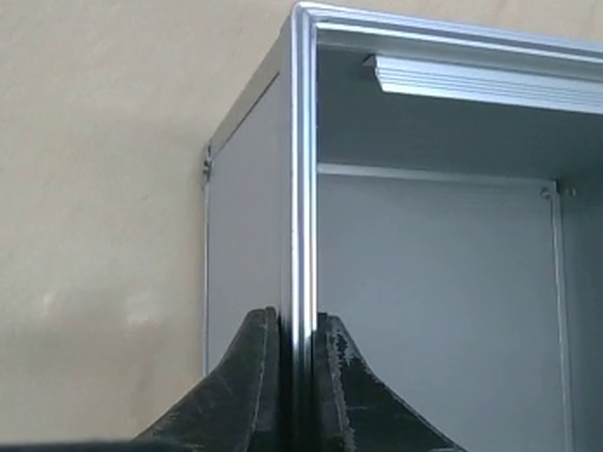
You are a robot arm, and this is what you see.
Is the distance from the camera to point (x=414, y=212) smaller than the distance from the camera to point (x=499, y=136)?
A. No
B. Yes
Answer: A. No
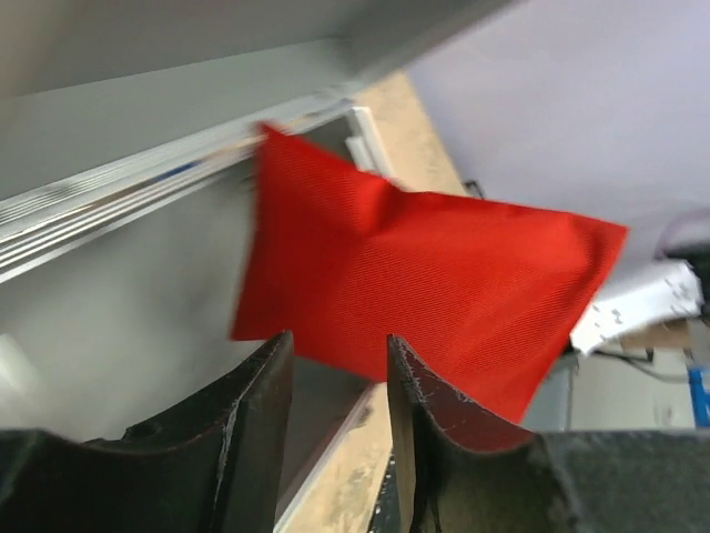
Is the distance from the camera to point (x=176, y=271) smaller than the distance from the camera to point (x=64, y=263)?
A. No
B. Yes
Answer: A. No
